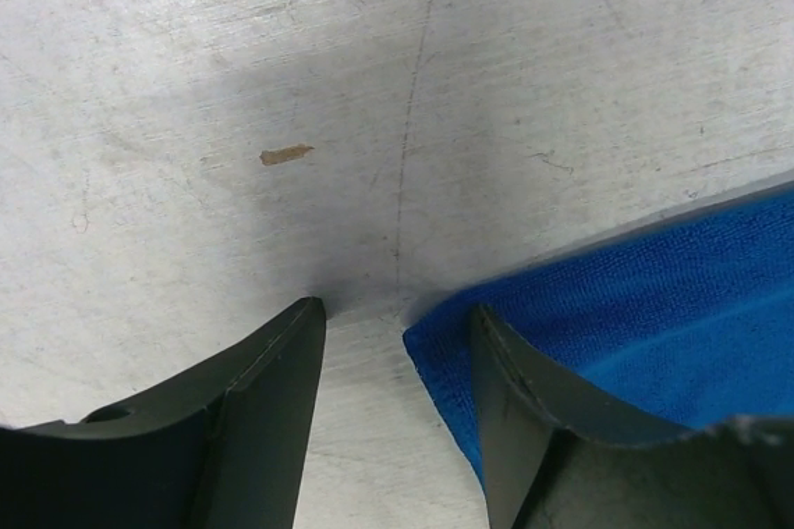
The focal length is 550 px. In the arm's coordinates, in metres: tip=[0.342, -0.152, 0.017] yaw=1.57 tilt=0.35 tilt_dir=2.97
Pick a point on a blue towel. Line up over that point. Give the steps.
Blue towel: pixel (711, 318)
Where the gripper would land: (393, 305)
Offset right in the image ≈ 0.089 m
Offset up in the image ≈ -0.003 m
Image right, in the arm's axes = (cos(yaw), sin(yaw)) = (cos(1.57), sin(1.57)) = (0.001, 1.000)
Image up, in the arm's axes = (-sin(yaw), cos(yaw)) = (-1.000, 0.001)
Move = offset right * image right + offset up * image up = 0.089 * (0.001, 1.000) + (-0.003) * (-1.000, 0.001) = (0.003, 0.089) m
Goal = tip + move = (0.342, -0.152) + (0.003, 0.089) = (0.345, -0.063) m
Length of the move = sqrt(0.003^2 + 0.089^2) = 0.089 m
Lined up to begin with (within 0.02 m)? 0.089 >= 0.02, so no
